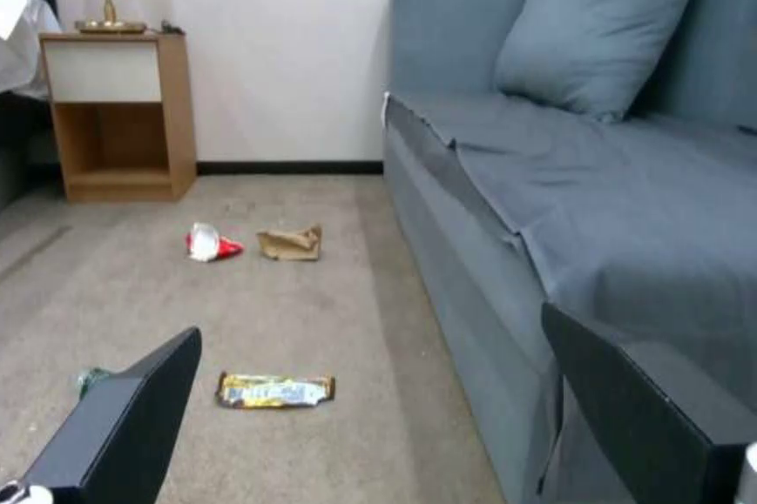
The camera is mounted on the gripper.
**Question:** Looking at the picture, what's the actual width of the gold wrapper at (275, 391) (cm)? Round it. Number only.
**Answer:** 6

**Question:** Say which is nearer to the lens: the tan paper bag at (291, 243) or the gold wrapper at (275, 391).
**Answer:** gold wrapper

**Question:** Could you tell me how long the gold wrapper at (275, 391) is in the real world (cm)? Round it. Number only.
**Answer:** 21

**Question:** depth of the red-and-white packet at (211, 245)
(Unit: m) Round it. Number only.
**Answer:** 1.19

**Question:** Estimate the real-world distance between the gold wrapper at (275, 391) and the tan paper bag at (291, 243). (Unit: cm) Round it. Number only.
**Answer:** 49

